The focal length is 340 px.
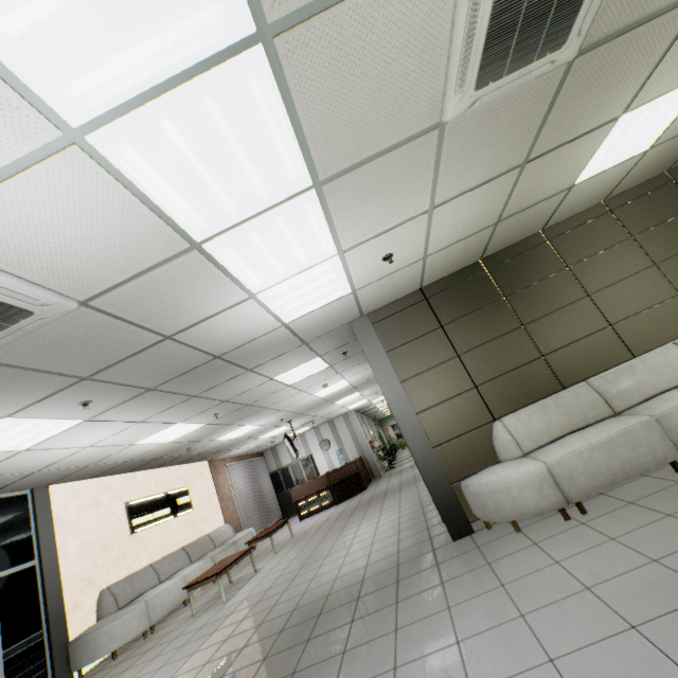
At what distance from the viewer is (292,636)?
3.73 metres

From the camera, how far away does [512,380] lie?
471 centimetres

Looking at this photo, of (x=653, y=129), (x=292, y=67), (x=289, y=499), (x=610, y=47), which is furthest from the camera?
(x=289, y=499)

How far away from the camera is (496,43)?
1984mm

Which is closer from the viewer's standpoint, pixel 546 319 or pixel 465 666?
pixel 465 666

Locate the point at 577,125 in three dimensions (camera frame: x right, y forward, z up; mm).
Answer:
(2206, 3131, 1971)

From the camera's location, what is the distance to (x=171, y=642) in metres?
5.42

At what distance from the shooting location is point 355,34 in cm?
169

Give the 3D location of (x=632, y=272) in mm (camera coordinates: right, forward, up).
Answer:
(4156, 4793, 936)

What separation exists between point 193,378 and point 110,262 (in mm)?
2749

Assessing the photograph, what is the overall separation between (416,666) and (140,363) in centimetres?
372

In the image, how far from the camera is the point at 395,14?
1.68 m

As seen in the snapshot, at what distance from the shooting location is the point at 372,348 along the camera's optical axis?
16.9ft

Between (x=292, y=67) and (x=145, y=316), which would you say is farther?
(x=145, y=316)

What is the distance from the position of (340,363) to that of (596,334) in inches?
179

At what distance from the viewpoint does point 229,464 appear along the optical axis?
13297mm

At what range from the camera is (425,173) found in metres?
2.86

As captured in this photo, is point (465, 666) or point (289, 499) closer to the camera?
point (465, 666)

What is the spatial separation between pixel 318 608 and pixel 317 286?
3.91 m

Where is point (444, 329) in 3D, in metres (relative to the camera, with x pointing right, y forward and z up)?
(1.57, 5.05, 0.13)

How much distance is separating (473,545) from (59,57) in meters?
5.13

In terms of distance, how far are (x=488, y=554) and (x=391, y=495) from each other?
21.3 feet

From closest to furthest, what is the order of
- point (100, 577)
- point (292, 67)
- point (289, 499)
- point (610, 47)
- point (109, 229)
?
point (292, 67) < point (109, 229) < point (610, 47) < point (100, 577) < point (289, 499)
